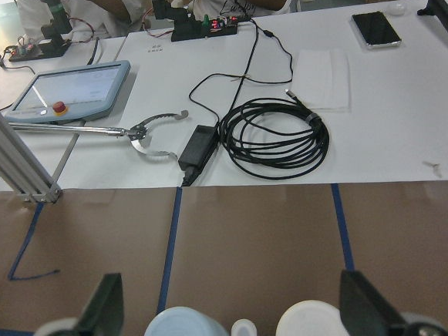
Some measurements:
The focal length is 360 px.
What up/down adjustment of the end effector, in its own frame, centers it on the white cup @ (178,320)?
3.6in down
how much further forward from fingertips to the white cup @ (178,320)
4.5in
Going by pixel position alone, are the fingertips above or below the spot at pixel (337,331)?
above
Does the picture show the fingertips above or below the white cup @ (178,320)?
above
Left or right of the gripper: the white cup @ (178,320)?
left
